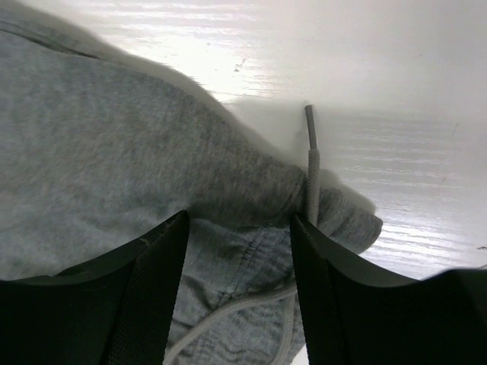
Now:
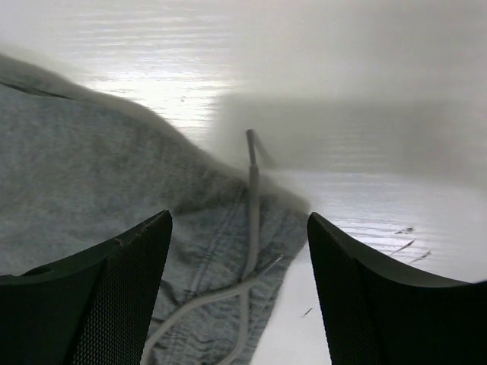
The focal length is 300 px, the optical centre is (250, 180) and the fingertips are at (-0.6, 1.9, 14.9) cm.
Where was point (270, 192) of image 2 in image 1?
[332, 187]
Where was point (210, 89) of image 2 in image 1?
[270, 58]
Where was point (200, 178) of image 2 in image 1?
[254, 166]
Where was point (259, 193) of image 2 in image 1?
[319, 185]
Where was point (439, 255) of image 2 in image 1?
out of view
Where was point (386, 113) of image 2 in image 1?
out of view
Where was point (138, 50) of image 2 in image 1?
[188, 5]
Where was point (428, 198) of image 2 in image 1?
out of view
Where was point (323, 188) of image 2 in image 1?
[397, 188]
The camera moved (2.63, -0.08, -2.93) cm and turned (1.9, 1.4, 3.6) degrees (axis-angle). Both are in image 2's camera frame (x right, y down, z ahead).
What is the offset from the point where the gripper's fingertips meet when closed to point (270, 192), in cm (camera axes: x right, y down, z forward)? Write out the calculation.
Match in image 1: (332, 187)
Lens distortion: small
Without the rotation = (332, 187) rotated by (-1.9, -1.4, -3.6) degrees = (325, 192)
Parallax in x = 325 - 270 = 55 px
Pixels from centre = 325 - 250 = 75 px
Depth = (focal length * move right - pixels from centre * move ahead) / parallax = (300 * 2.63 - 75 * (-2.93)) / 55 = (789 - (-219.75)) / 55 = 1008.75 / 55 = 18.3 cm
Right of the camera = (x - centre x) * depth / focal length = (270 - 250) * 18.3 / 300 = 1.2 cm
Down from the camera = (y - centre y) * depth / focal length = (192 - 180) * 18.3 / 300 = 0.7 cm
Offset = (right, down, depth) - fingertips = (1.2, 0.7, 18.3) - (-0.6, 1.9, 14.9) = (1.8, -1.2, 3.4) cm
If I closed now, would that point be between the fingertips? no
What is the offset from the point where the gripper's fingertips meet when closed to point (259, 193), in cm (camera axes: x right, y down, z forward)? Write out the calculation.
Match in image 1: (319, 185)
Lens distortion: small
Without the rotation = (319, 185) rotated by (-1.9, -1.4, -3.6) degrees = (312, 191)
Parallax in x = 312 - 259 = 53 px
Pixels from centre = 312 - 250 = 62 px
Depth = (focal length * move right - pixels from centre * move ahead) / parallax = (300 * 2.63 - 62 * (-2.93)) / 53 = (789 - (-181.66)) / 53 = 970.66 / 53 = 18.3 cm
Right of the camera = (x - centre x) * depth / focal length = (259 - 250) * 18.3 / 300 = 0.5 cm
Down from the camera = (y - centre y) * depth / focal length = (193 - 180) * 18.3 / 300 = 0.8 cm
Offset = (right, down, depth) - fingertips = (0.5, 0.8, 18.3) - (-0.6, 1.9, 14.9) = (1.1, -1.1, 3.4) cm
If I closed now, would that point be between the fingertips? no
